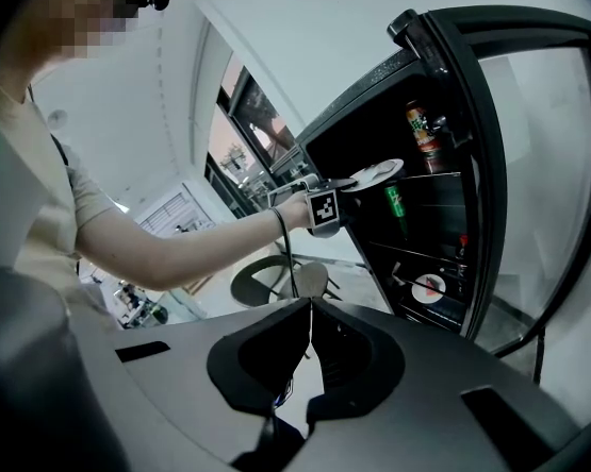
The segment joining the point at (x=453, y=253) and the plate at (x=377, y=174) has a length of 498 millimeters.
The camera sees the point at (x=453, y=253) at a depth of 456 millimeters.
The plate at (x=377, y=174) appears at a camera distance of 308 millimeters.
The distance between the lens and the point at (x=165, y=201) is 3969 millimeters.
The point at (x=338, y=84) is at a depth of 449 millimeters.
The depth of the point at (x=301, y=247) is 1871 millimeters.
